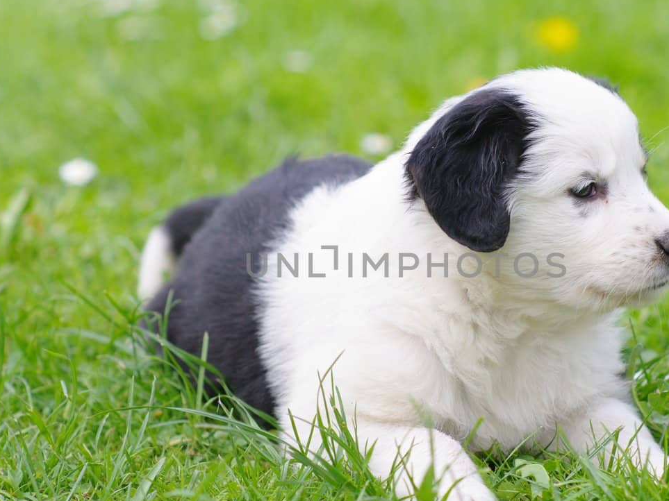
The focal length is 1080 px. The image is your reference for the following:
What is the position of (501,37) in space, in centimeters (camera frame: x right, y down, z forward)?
(95, -122, 615)

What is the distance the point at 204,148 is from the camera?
5192mm

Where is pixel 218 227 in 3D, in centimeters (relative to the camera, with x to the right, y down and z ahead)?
(-37, -7, 347)

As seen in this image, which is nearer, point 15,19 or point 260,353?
point 260,353

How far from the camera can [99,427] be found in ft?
9.51

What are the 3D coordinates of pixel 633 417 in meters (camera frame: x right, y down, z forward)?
(0.78, 0.44, 2.78)

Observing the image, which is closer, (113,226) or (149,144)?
(113,226)

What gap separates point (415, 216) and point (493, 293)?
10.9 inches

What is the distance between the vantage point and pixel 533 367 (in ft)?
9.08

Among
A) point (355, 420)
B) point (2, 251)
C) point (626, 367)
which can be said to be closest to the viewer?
point (355, 420)

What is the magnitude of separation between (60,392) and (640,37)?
13.8 ft

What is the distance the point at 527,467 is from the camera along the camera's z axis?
8.29ft

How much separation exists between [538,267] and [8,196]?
2887mm

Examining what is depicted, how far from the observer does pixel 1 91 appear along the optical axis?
5740 millimetres

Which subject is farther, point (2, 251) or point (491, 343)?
point (2, 251)

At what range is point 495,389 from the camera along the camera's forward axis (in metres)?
2.74

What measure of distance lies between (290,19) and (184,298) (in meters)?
3.55

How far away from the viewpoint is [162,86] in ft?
18.6

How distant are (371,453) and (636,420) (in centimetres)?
75

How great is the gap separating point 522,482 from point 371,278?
2.12 ft

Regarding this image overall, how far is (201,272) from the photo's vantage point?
3.34 meters

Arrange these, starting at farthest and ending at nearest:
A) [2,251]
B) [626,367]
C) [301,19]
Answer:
1. [301,19]
2. [2,251]
3. [626,367]

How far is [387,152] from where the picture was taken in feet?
16.0
